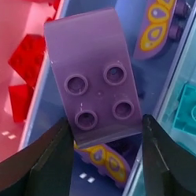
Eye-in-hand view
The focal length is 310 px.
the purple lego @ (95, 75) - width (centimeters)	3
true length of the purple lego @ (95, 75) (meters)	0.06
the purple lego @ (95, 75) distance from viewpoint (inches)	5
